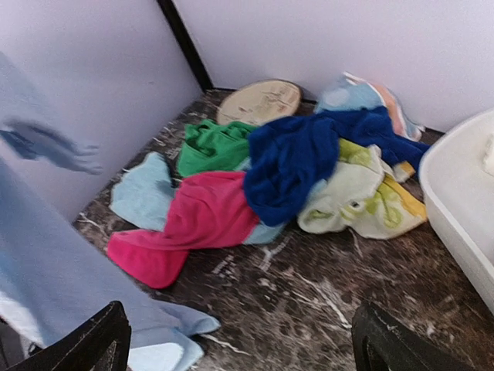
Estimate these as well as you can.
side-to-side offset of the pink-red towel at pixel [210, 214] from fingertips
(in centimeters) A rough figure will do. Answer in a sentence.
=> The TCP must translate sideways to align with the pink-red towel at pixel [210, 214], by 4 cm left.
What is the projected distance from the fingertips to the pink-red towel at pixel [210, 214] along the approach direction? (in centimeters) A rough figure will do. Answer in a sentence.
=> For the fingertips to be even with the pink-red towel at pixel [210, 214], the arm must advance 25 cm.
How much does the wrist need to advance for the fingertips to be even with the white basin at pixel [458, 189]? (in centimeters) A rough figure will do. Answer in a sentence.
=> Along the tool axis, the white basin at pixel [458, 189] sits beyond the tool tip by 20 cm.
Operator question: is the white basin at pixel [458, 189] to the gripper's left in this view? Write 1 for yes and 0 for no.
=> 0
